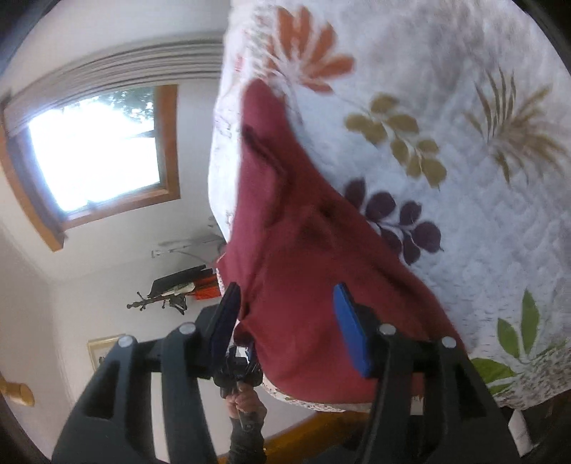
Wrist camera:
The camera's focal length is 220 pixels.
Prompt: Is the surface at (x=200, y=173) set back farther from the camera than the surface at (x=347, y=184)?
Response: yep

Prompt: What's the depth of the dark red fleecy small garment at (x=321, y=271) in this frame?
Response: approx. 0.196 meters

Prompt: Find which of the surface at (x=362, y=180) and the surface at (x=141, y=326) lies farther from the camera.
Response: the surface at (x=141, y=326)

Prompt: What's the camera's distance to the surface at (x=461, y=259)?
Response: approx. 0.120 meters

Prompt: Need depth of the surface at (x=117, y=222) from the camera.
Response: approx. 1.904 meters

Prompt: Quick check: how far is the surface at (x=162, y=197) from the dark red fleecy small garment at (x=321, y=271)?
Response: approx. 2.335 meters

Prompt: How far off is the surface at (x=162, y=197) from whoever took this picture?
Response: approx. 2.035 meters

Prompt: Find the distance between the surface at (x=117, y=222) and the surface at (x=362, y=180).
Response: approx. 2.627 meters

